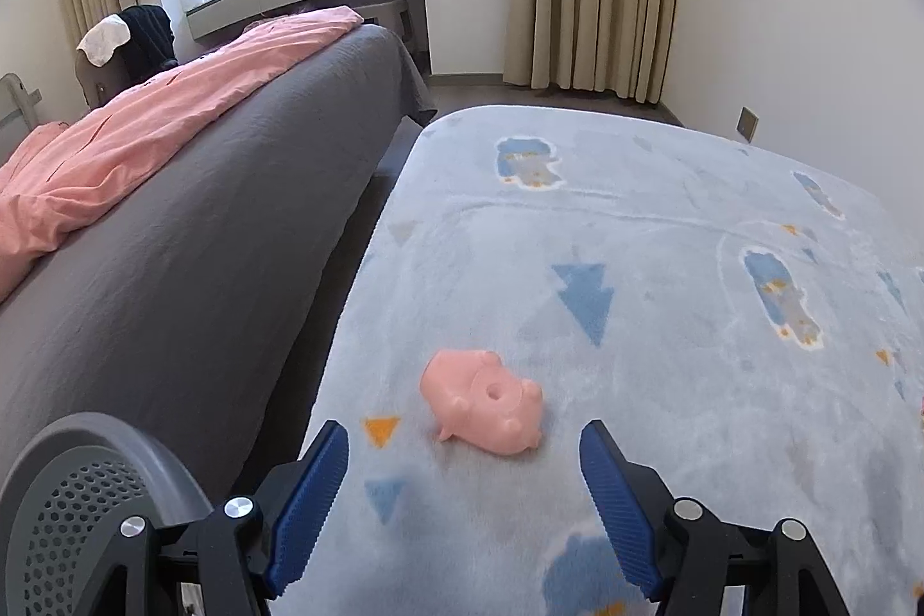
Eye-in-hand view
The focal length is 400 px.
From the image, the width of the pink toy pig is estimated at 4.7 cm.
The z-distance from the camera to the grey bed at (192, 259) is 31.1 cm.
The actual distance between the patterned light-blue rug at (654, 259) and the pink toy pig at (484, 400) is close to 15.0 cm.
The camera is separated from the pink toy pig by 13.8 cm.
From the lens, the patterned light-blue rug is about 21.5 cm away.
